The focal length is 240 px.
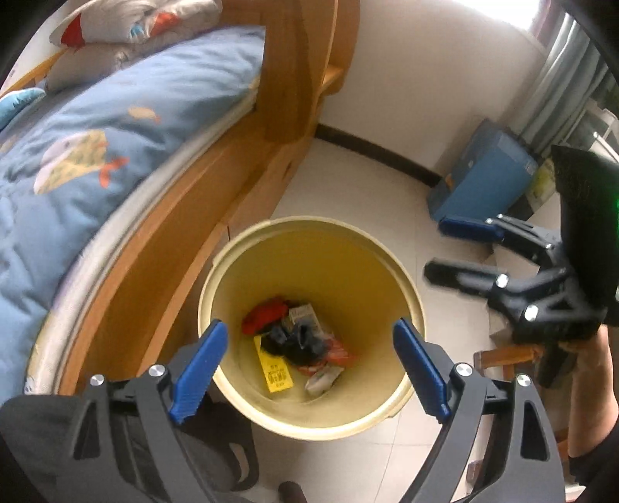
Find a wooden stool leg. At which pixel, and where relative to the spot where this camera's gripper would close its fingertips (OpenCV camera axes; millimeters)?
[503,356], offset (562, 249, 344)

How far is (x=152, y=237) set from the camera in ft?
0.640

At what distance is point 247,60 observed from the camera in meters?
0.289

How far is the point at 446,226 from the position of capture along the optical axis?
0.182 m

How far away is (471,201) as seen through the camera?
73.1 cm

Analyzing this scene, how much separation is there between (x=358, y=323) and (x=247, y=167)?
0.353 metres

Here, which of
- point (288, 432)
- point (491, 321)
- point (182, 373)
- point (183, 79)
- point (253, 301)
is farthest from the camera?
point (491, 321)

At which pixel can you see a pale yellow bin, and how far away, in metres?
(217, 279), 0.267 metres

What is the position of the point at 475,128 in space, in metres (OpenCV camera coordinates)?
(0.675, -0.531, 0.685)

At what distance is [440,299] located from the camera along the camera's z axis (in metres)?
0.670

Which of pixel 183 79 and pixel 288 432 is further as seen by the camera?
pixel 183 79

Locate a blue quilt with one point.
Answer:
[97, 155]

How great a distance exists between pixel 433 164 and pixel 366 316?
0.840 m

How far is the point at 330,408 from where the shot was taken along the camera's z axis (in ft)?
1.062

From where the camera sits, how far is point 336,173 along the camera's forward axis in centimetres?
86.0

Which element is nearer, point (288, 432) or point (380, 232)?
point (288, 432)

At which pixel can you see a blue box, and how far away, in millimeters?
(484, 178), 636 millimeters

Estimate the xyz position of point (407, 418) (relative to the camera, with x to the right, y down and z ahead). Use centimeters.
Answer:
(24.2, 39.7, 45.7)

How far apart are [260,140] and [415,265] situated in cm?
59.3

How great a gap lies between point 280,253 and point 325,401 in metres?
0.288

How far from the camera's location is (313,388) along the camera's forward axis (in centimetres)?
43.3

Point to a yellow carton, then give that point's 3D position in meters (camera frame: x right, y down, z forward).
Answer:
(277, 373), at (-0.065, 0.226, 0.426)

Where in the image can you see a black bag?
(135, 445)
